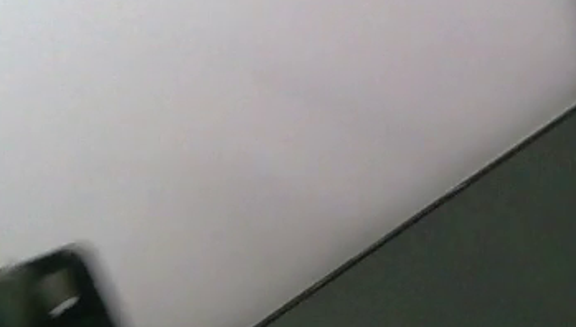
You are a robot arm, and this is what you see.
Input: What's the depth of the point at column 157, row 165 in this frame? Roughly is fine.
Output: 0.73 m
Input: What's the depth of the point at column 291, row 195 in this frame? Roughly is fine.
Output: 0.79 m
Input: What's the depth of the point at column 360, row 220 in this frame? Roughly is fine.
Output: 0.84 m
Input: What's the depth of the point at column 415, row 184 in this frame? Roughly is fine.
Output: 0.85 m
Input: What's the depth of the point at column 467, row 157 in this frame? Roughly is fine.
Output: 0.88 m
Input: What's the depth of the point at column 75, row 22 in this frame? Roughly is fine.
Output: 0.66 m
